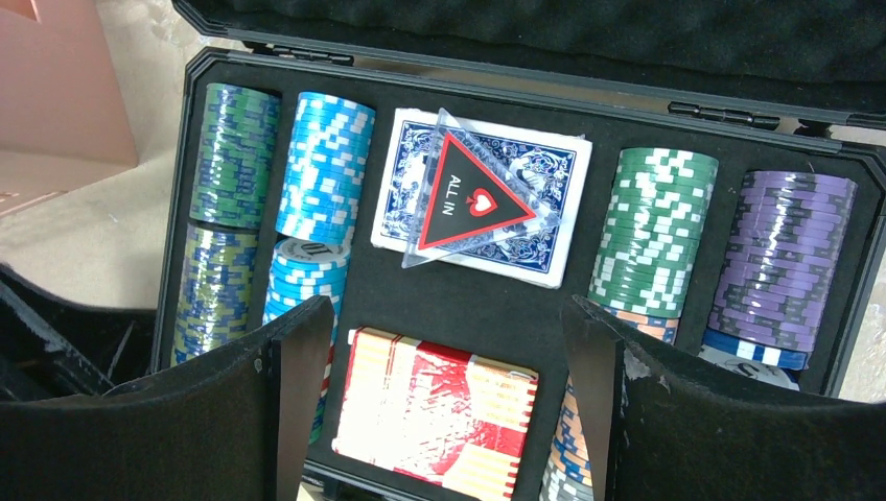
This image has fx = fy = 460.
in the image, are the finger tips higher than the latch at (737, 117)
no
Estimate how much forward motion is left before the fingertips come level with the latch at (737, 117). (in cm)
7.9 centimetres
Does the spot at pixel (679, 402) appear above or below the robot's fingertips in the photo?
below
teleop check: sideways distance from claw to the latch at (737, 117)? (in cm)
11.9 centimetres to the right
